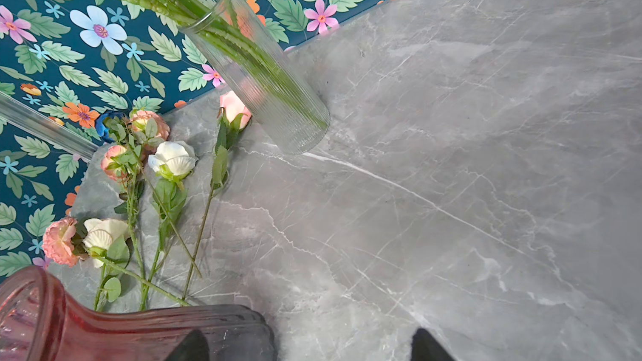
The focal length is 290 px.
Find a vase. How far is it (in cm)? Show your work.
Pixel: (245, 57)
Edge pixels: (229, 86), (279, 47)
Span in the image = √((279 − 229)² + (86 − 47)²) = 63 px
Real span ≈ 7.0 cm
Distance from the camera = focal length × real span ÷ span in the image = 290 × 7.0 ÷ 63 = 32.2 cm
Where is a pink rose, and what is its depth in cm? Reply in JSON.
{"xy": [58, 235], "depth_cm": 50.1}
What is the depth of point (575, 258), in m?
0.22
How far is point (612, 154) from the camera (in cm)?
23.4
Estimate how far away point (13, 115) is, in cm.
65.9
